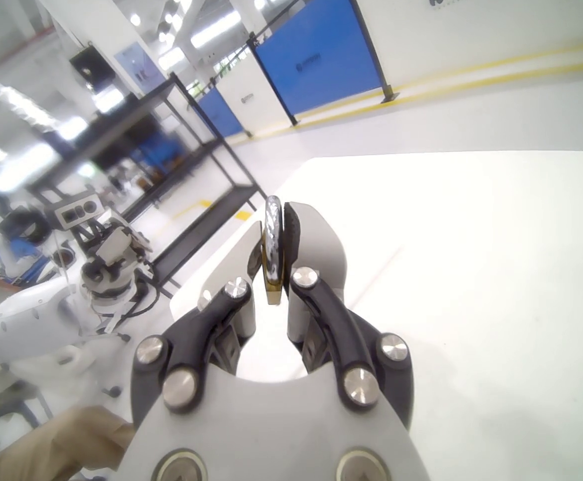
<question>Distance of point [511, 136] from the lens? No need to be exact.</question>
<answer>About 1147 millimeters from the camera.</answer>
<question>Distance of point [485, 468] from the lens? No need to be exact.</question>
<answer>About 179 millimeters from the camera.</answer>
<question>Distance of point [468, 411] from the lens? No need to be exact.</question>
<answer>About 208 millimeters from the camera.</answer>
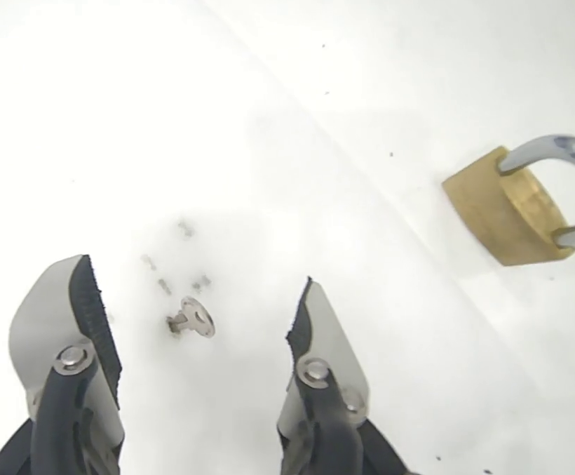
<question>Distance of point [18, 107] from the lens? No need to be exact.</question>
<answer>About 167 millimeters from the camera.</answer>
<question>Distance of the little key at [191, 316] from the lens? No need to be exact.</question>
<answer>About 147 millimeters from the camera.</answer>
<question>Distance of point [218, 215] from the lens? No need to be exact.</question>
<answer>About 162 millimeters from the camera.</answer>
